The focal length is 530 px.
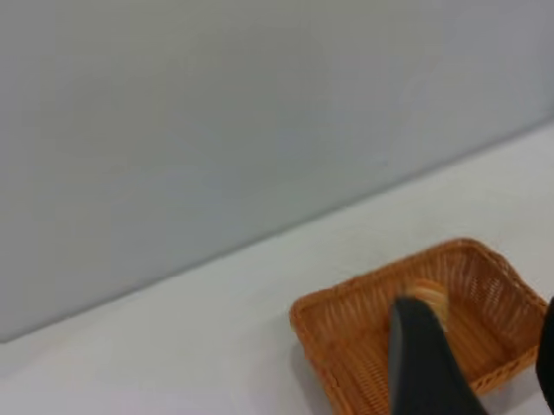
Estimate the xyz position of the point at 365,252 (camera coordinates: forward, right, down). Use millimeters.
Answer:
(867, 135, 63)

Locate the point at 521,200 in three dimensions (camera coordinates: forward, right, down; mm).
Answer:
(925, 413, -24)

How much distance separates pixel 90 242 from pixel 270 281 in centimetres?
28.0

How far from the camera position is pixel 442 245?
743 millimetres

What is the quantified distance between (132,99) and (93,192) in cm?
14.9

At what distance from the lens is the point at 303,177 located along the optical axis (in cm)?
93.5

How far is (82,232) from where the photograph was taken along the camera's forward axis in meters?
0.789

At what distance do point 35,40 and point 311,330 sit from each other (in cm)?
48.3

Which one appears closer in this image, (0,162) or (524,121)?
(0,162)

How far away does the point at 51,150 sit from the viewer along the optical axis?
0.691 meters

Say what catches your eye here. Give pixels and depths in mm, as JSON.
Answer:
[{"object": "basket", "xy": [346, 337], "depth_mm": 729}, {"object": "bread", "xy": [429, 297], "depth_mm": 704}]

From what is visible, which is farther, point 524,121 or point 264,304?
point 524,121

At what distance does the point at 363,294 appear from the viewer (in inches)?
28.28

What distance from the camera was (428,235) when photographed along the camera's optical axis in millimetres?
883

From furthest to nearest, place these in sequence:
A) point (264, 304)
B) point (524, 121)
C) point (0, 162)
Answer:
1. point (524, 121)
2. point (264, 304)
3. point (0, 162)

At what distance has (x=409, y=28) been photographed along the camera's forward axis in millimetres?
851

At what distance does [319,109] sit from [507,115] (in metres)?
0.462

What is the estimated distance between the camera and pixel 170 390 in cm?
71.0
